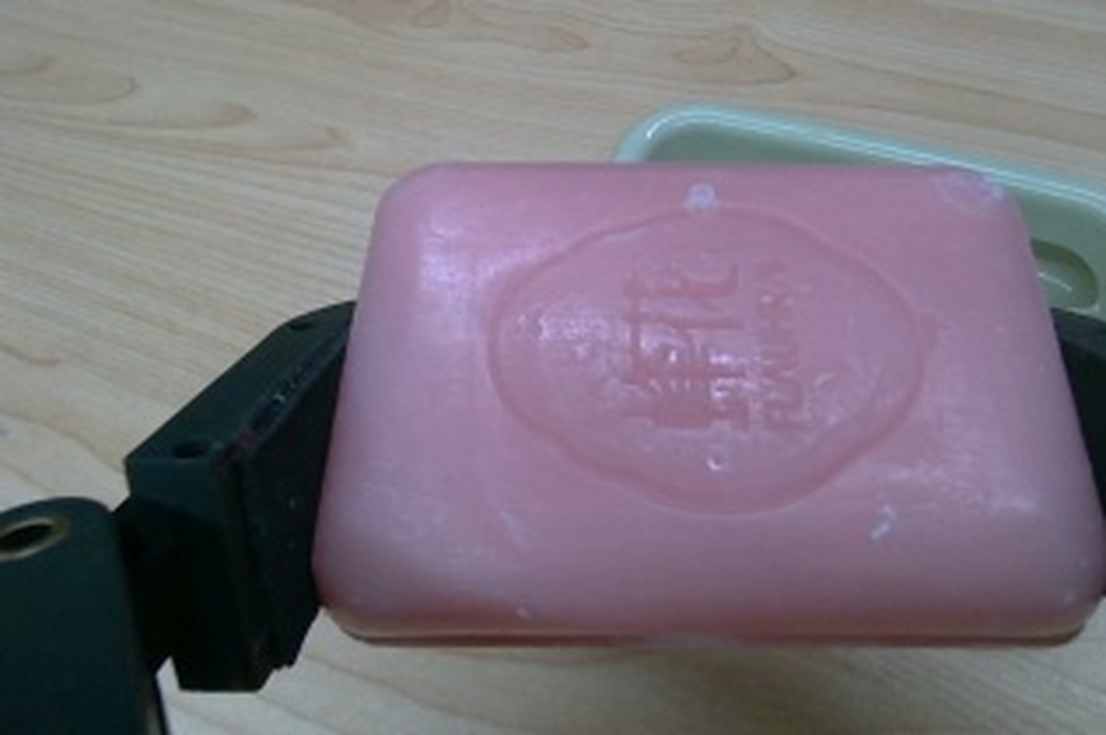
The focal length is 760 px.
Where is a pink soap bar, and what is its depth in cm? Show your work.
Location: (712, 397)
Endpoints: (341, 404), (1069, 404)
Apparent size = 1069 − 341 = 728 px
Real size ≈ 7.1 cm
Distance from the camera = focal length × real size / apparent size = 760 × 7.1 / 728 = 7.4 cm
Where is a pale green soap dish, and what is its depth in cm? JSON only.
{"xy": [1097, 239], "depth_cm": 16.3}
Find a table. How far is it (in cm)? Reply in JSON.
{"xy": [152, 106], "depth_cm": 25.5}
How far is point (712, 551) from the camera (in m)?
0.067
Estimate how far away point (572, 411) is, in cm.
7.2
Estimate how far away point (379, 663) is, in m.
0.163
